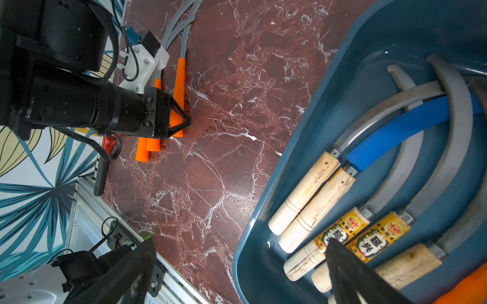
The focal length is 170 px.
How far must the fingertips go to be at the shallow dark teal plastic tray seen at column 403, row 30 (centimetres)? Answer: Around 24.1 centimetres
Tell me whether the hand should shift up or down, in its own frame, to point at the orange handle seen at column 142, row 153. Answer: Down
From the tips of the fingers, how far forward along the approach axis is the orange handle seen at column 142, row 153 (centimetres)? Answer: Around 26.3 centimetres
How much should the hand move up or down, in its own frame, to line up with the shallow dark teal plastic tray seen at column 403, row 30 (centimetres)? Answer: Up by 11.1 centimetres
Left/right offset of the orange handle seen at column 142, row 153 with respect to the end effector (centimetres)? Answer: Left by 21.0 centimetres
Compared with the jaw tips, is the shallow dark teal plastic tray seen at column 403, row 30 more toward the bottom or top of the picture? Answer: Top
